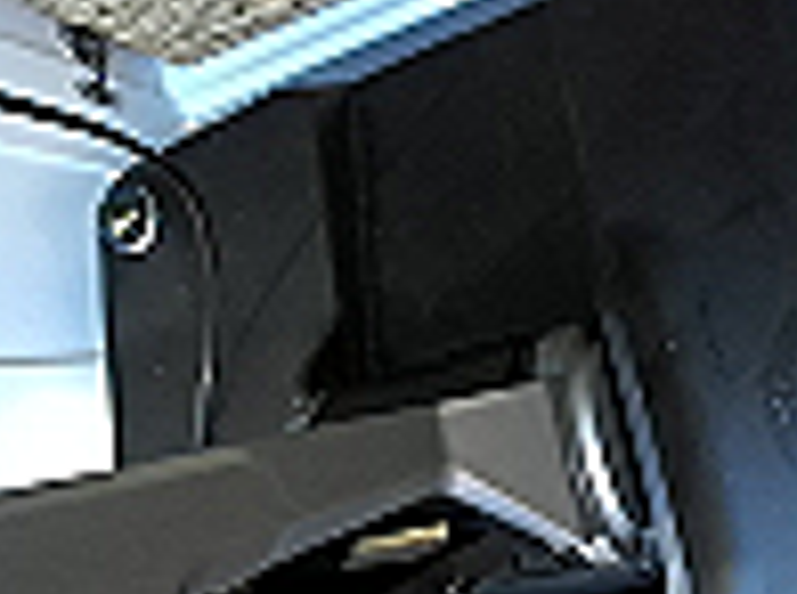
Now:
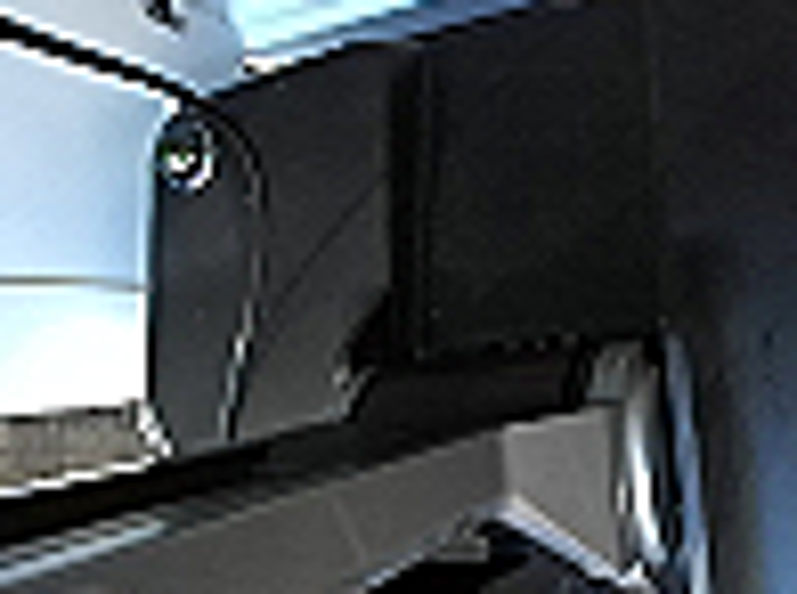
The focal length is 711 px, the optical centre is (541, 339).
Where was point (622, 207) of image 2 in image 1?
[553, 207]
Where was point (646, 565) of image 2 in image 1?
[613, 539]
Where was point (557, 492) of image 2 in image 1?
[505, 466]
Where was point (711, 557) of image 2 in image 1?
[679, 531]
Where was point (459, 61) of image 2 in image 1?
[384, 95]
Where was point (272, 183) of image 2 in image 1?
[218, 234]
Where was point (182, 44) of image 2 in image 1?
[121, 121]
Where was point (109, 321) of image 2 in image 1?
[73, 394]
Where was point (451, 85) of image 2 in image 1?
[379, 119]
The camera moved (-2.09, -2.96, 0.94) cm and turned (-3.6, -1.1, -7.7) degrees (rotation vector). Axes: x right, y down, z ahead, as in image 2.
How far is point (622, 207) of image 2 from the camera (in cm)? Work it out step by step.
In image 1: (553, 207)
Lens distortion: small
With the camera's turn undone = (553, 207) rotated by (3.6, 1.1, 7.7) degrees = (588, 164)
Disparity in y = 164 - 207 = -43 px
Pixels from centre = 164 - 339 = -175 px
Depth = (focal length × move down - pixels from centre × move ahead) / disparity = (711 × (-2.96) - (-175) × 0.94) / (-43) = (-2104.56 - (-164.5)) / (-43) = -1940.06 / (-43) = 45.1 cm
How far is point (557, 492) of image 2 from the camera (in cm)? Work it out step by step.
In image 1: (505, 466)
Lens distortion: small
With the camera's turn undone = (505, 466) rotated by (3.6, 1.1, 7.7) degrees = (505, 415)
Disparity in y = 415 - 492 = -77 px
Pixels from centre = 415 - 339 = 76 px
Depth = (focal length × move down - pixels from centre × move ahead) / disparity = (711 × (-2.96) - 76 × 0.94) / (-77) = (-2104.56 - 71.44) / (-77) = -2176 / (-77) = 28.3 cm
